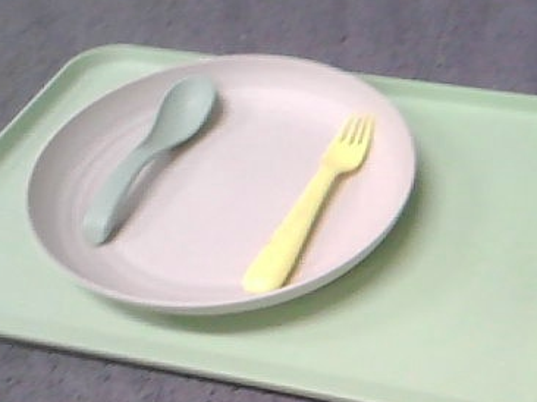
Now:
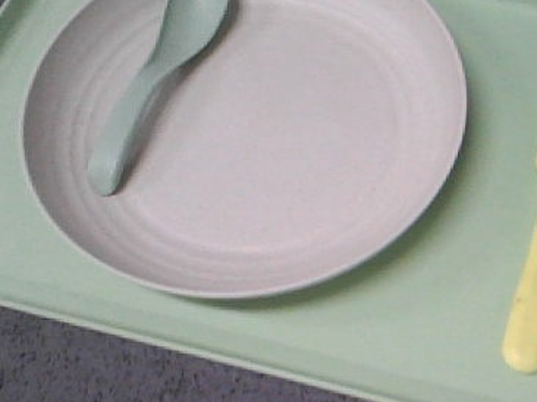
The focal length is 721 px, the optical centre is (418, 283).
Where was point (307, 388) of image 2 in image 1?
[278, 398]
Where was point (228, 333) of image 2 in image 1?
[204, 354]
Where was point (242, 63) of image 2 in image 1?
[225, 149]
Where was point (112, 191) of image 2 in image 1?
[102, 241]
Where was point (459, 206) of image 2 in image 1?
[417, 247]
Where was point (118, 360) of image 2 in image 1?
[98, 382]
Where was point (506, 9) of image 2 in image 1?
[451, 106]
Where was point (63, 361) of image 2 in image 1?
[45, 385]
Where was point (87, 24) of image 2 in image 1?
[91, 115]
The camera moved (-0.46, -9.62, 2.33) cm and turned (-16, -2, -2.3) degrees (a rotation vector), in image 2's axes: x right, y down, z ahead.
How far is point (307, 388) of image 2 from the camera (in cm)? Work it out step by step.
Same point in image 1: (278, 398)
Lens distortion: small
With the camera's turn undone = (278, 398) rotated by (16, 2, 2.3) degrees = (304, 190)
Disparity in y = 190 − 388 = -198 px
Pixels from centre = 190 − 283 = -93 px
Depth = (focal length × move down − pixels from centre × move ahead) ÷ disparity = (721 × (-9.62) − (-93) × 2.33) ÷ (-198) = (-6936.02 − (-216.69)) ÷ (-198) = -6719.33 ÷ (-198) = 33.9 cm
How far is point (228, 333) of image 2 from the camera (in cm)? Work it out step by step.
Same point in image 1: (204, 354)
Lens distortion: small
With the camera's turn undone = (204, 354) rotated by (16, 2, 2.3) degrees = (230, 143)
Disparity in y = 143 − 333 = -190 px
Pixels from centre = 143 − 283 = -140 px
Depth = (focal length × move down − pixels from centre × move ahead) ÷ disparity = (721 × (-9.62) − (-140) × 2.33) ÷ (-190) = (-6936.02 − (-326.2)) ÷ (-190) = -6609.82 ÷ (-190) = 34.8 cm
